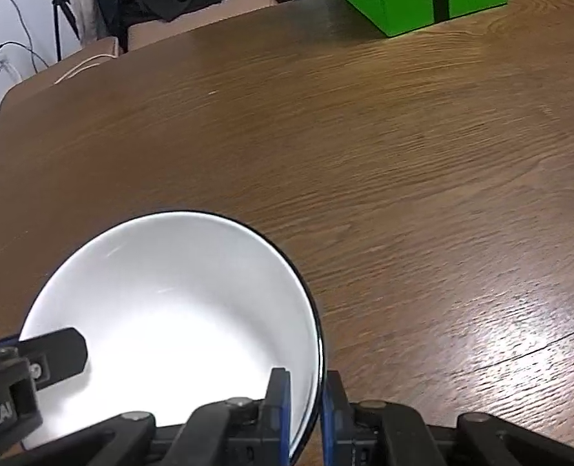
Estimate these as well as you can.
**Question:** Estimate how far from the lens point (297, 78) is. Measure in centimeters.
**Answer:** Approximately 46.6 centimeters.

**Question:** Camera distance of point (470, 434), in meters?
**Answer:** Approximately 0.080 meters.

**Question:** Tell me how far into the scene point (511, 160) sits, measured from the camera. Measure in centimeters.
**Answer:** Approximately 36.8 centimeters.

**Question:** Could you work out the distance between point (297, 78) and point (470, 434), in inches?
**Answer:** Approximately 17.0 inches.

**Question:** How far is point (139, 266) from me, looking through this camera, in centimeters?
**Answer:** Approximately 17.2 centimeters.

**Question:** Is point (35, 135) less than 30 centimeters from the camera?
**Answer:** No.

